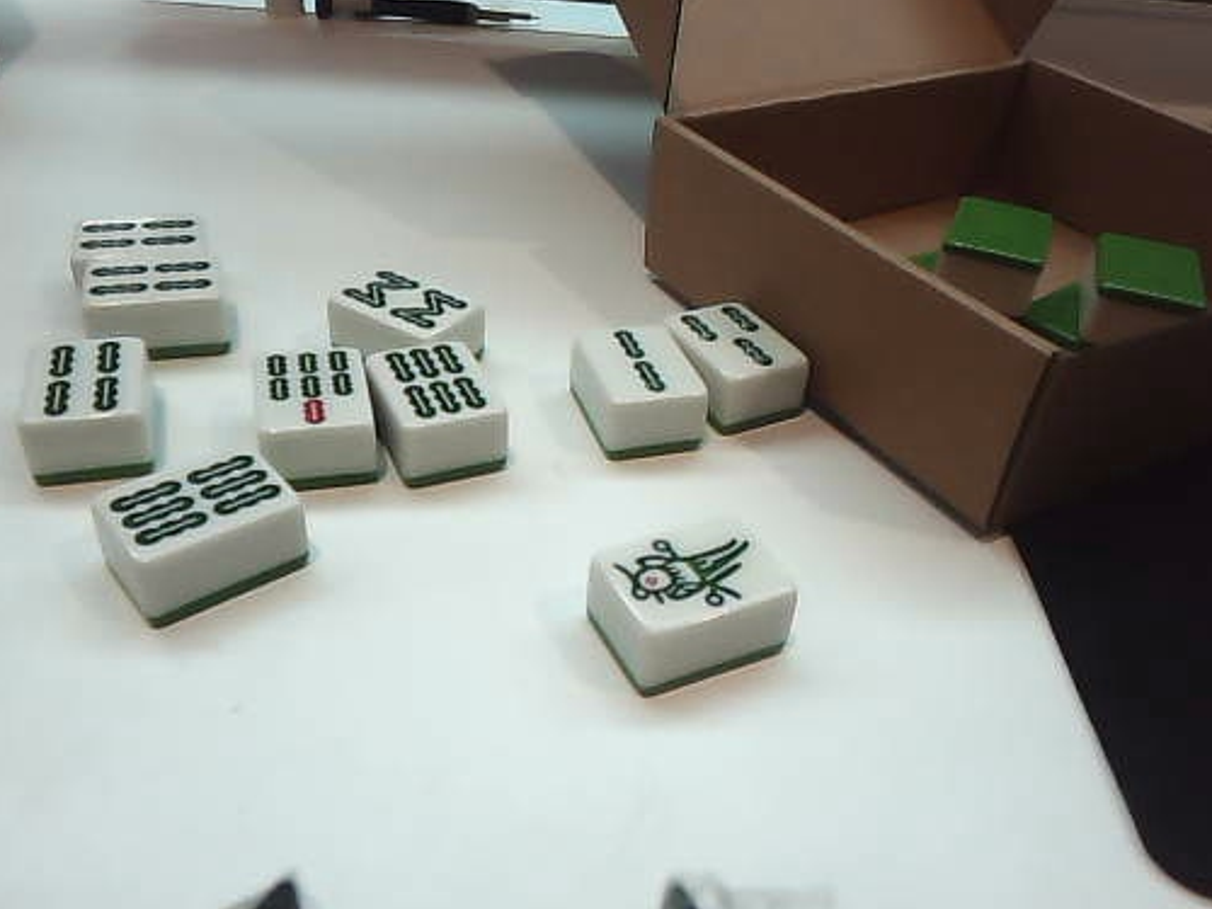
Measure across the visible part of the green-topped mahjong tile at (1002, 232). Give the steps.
Actual size: about 3.1 cm
Opposite edges: (957, 221), (1051, 244)
Apparent size = sqrt((1051 - 957)^2 + (244 - 221)^2) = 97 px
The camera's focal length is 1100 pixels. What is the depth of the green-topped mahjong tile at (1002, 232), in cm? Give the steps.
Depth = focal length * actual size / apparent size = 1100 * 3.1 / 97 = 35.2 cm
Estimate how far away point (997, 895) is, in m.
0.229
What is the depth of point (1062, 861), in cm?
23.7
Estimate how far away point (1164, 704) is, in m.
0.272
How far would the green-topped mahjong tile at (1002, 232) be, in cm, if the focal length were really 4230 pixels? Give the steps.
Depth = focal length * actual size / apparent size = 4230 * 3.1 / 97 = 135.2 cm
